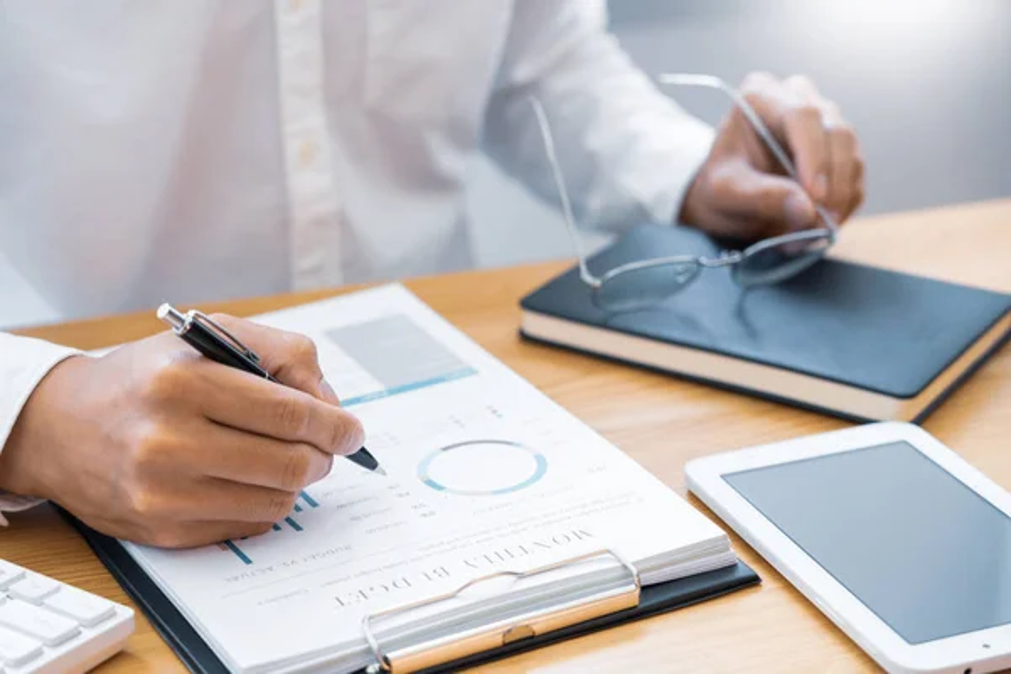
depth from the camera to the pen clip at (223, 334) Roughly 79.1 cm.
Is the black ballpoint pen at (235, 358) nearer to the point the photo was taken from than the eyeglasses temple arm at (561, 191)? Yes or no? Yes
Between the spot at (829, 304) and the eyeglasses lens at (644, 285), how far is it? Approximately 9.9 cm.
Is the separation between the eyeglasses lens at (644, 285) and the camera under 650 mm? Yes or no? No
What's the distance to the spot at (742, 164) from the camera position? The depth is 114.7 cm.
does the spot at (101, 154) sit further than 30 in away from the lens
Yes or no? Yes
